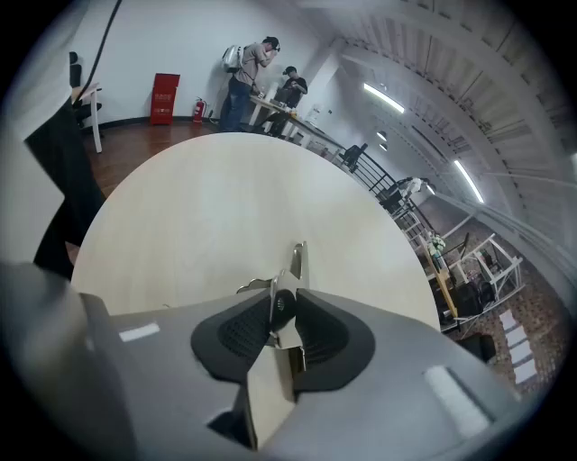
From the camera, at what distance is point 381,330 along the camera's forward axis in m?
0.048

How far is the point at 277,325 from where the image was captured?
96 millimetres

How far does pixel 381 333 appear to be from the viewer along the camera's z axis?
0.153 feet
